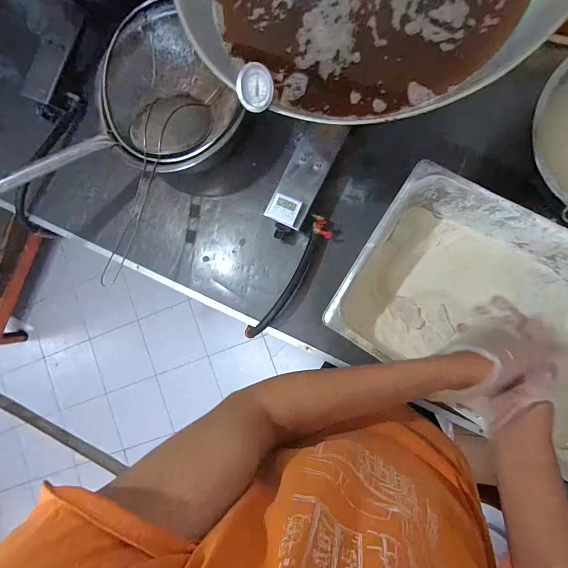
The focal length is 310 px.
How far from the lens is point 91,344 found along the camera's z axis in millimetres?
1658

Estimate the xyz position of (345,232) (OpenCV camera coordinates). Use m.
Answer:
(0.136, -0.112, 0.688)

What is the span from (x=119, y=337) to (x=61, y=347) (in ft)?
1.206

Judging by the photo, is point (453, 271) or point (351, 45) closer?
point (351, 45)

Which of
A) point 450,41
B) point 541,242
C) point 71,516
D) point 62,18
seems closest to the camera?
point 71,516

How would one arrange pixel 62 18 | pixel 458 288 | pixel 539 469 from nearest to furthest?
1. pixel 539 469
2. pixel 458 288
3. pixel 62 18

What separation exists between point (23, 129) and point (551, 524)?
4.758 feet

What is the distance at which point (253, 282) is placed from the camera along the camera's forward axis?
0.715m

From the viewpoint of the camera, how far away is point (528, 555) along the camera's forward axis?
1.102 ft

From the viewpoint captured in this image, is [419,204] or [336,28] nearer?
[336,28]

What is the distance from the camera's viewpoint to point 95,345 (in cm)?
165.5

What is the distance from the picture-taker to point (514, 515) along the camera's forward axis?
0.358m

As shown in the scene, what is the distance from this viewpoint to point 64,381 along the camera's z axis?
1721mm

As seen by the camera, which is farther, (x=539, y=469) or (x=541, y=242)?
(x=541, y=242)

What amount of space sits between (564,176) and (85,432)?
2174 mm

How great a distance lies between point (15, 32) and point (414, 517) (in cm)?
137.5

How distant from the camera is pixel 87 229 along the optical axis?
785 mm

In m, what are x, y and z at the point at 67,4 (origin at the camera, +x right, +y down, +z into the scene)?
(-0.500, -0.646, 0.723)

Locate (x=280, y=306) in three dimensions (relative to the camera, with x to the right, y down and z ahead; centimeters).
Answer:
(-0.8, 4.7, 65.8)

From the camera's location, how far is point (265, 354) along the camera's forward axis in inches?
58.89

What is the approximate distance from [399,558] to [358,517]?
3.9cm

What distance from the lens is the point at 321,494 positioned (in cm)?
28.2

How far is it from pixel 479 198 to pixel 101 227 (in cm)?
82.4
